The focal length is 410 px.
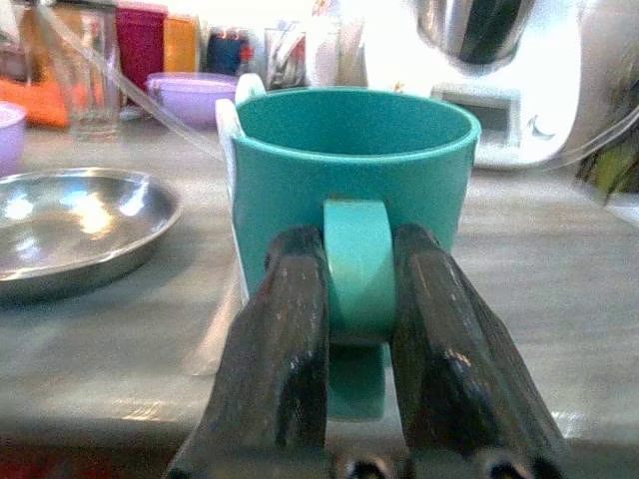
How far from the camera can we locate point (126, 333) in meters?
0.219

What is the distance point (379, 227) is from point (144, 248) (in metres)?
0.203

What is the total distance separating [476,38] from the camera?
537mm

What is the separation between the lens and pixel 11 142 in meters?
0.332

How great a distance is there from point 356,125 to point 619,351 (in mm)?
224

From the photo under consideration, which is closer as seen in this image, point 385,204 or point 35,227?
point 385,204

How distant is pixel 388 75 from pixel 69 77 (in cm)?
41.1

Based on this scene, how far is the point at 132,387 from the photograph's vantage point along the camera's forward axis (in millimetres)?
189

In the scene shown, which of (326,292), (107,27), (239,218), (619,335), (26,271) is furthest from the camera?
(107,27)

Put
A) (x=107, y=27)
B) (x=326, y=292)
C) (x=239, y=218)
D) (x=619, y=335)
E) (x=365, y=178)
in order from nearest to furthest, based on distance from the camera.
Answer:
(x=326, y=292) < (x=365, y=178) < (x=239, y=218) < (x=619, y=335) < (x=107, y=27)

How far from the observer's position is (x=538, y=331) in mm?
258

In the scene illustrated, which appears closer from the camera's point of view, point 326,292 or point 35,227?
point 326,292

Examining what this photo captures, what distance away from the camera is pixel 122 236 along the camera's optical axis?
29.4 cm

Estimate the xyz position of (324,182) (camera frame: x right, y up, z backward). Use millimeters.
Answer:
(1, 12, -90)

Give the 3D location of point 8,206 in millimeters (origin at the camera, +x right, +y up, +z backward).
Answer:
(-226, 20, -291)

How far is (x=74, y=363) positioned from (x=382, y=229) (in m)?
0.187

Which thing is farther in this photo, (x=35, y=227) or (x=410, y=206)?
(x=35, y=227)

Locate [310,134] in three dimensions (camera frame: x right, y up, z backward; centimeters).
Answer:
(-0.4, 4.0, -16.0)

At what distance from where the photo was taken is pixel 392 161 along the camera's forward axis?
90mm

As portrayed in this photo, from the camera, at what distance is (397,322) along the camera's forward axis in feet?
0.247

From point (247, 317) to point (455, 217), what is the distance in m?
0.073

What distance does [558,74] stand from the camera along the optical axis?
572 mm

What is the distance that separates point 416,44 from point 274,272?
0.610 meters
